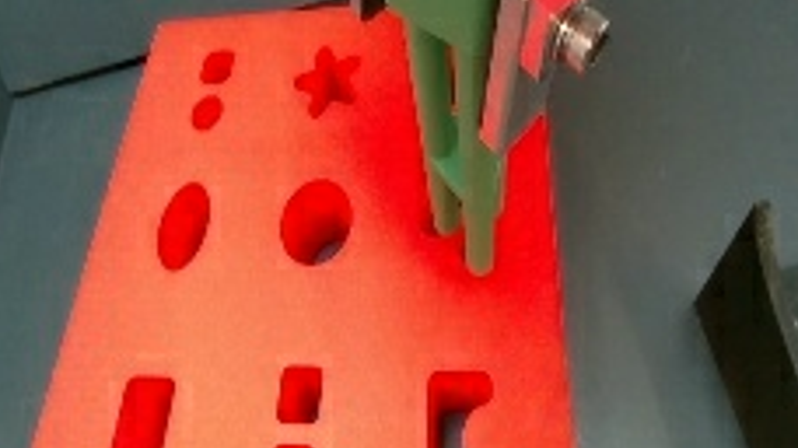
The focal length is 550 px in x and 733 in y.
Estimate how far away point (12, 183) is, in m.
0.364
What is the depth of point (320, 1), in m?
0.391
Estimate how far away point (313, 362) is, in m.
0.237
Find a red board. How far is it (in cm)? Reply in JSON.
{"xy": [267, 341], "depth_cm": 24.3}
